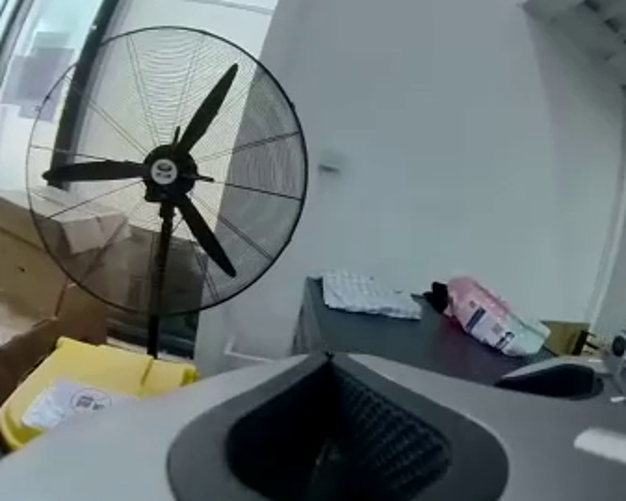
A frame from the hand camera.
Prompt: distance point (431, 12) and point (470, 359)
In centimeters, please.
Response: 130.3

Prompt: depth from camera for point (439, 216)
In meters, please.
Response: 1.089

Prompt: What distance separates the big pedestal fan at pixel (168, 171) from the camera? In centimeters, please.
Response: 61.0

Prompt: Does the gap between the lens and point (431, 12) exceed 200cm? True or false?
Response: false

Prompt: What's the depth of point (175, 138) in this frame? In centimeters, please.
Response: 65.6

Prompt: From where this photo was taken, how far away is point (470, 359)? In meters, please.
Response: 0.482

